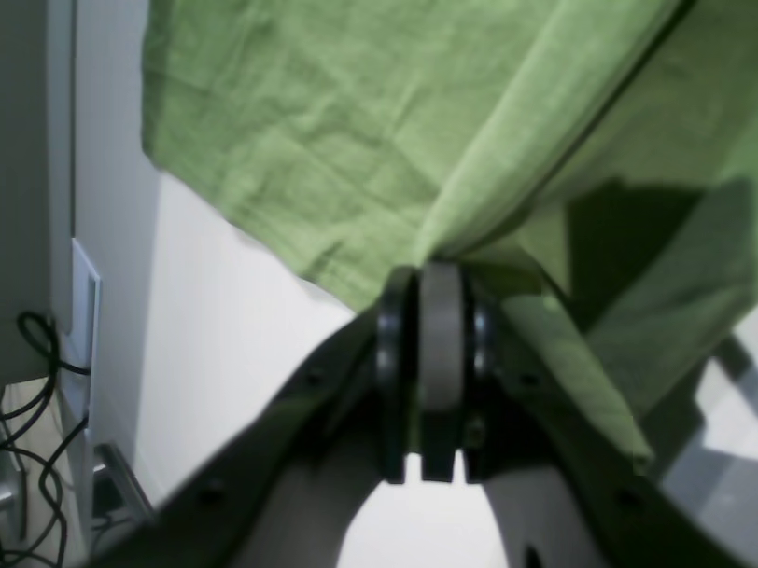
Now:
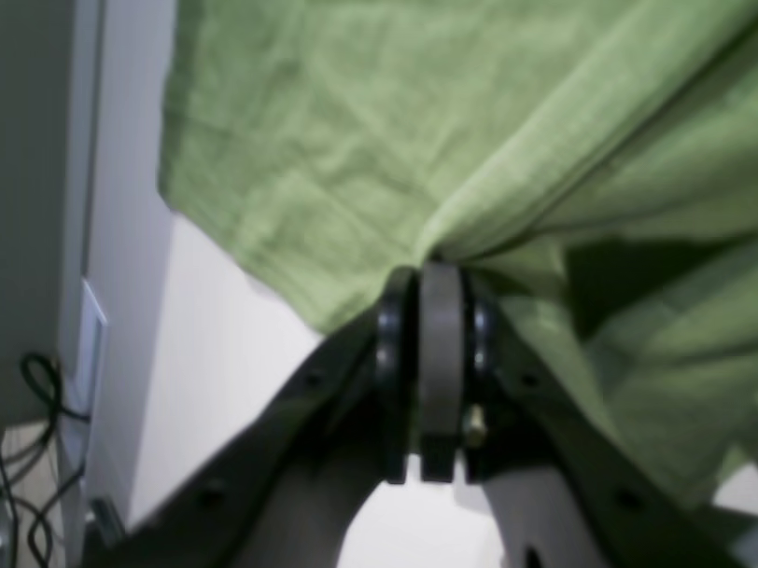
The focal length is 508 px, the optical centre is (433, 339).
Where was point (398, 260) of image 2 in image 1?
[372, 210]
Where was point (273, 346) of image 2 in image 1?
[263, 296]
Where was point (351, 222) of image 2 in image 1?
[328, 176]
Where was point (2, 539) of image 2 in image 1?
[11, 491]
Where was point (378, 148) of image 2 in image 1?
[350, 106]
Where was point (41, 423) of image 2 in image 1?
[41, 379]
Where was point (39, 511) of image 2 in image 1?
[46, 461]
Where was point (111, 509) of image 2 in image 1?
[117, 453]
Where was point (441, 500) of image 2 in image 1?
hidden
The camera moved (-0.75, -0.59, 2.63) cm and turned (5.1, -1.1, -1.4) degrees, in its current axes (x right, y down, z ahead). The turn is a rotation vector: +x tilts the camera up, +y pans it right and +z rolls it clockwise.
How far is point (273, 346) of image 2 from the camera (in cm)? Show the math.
In image 1: (263, 296)
Lens distortion: small
With the camera's turn undone = (263, 296) rotated by (-5.1, 1.1, 1.4) degrees = (275, 337)
Shift in y = 337 - 346 = -9 px, too small to triangulate
Depth ~ 27.4 cm
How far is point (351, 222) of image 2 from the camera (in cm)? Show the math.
In image 1: (328, 176)
Lens distortion: small
With the camera's turn undone = (328, 176) rotated by (-5.1, 1.1, 1.4) degrees = (344, 223)
Shift in x = 344 - 351 = -7 px, too small to triangulate
Depth ~ 22.4 cm
